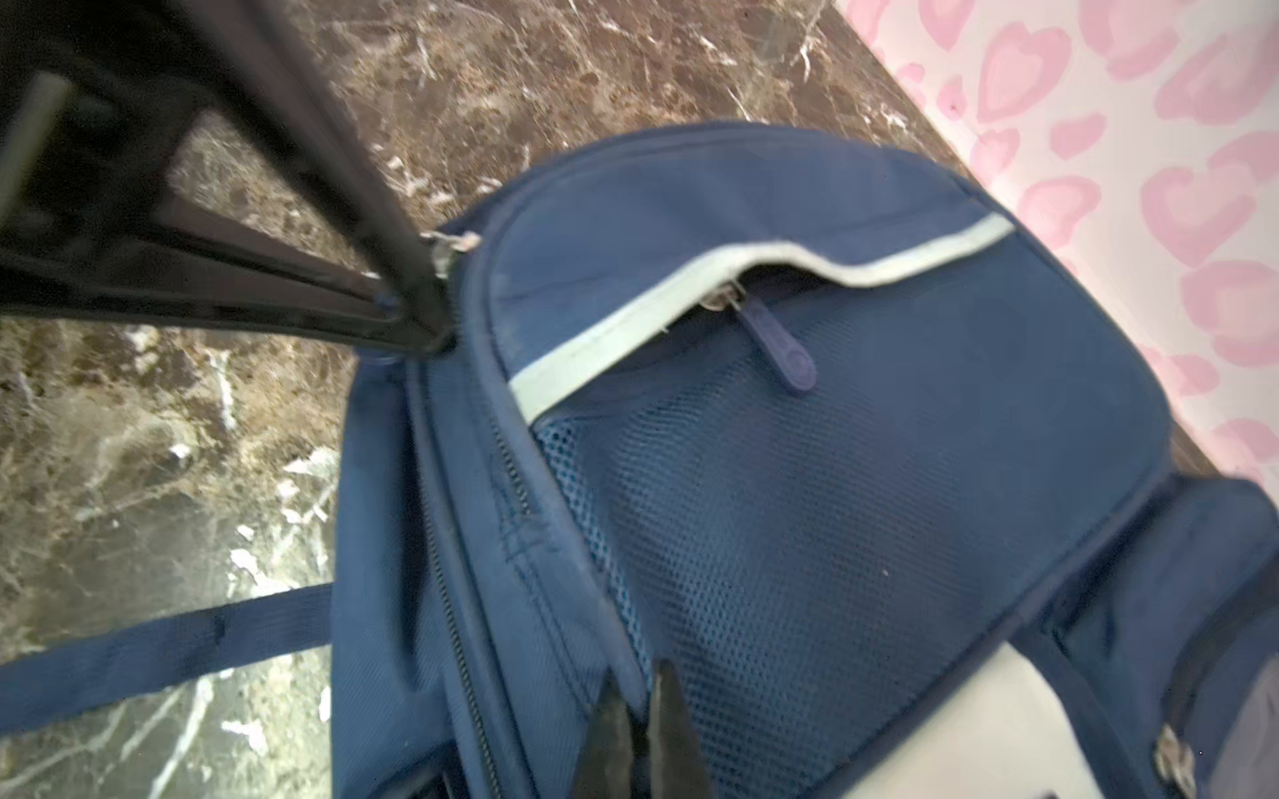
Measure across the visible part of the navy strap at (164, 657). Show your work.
Real size ~ 2.5 cm
Edge pixels: (154, 620), (172, 684)
Size in pixels = sqrt((172 - 154)**2 + (684 - 620)**2) = 66 px
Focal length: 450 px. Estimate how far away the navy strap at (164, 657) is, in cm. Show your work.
Depth = focal length * real size / size in pixels = 450 * 2.5 / 66 = 17.0 cm
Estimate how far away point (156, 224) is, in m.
0.091
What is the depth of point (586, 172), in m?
0.128
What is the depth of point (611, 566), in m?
0.092
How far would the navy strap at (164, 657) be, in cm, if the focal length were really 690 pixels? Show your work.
Depth = focal length * real size / size in pixels = 690 * 2.5 / 66 = 26.1 cm
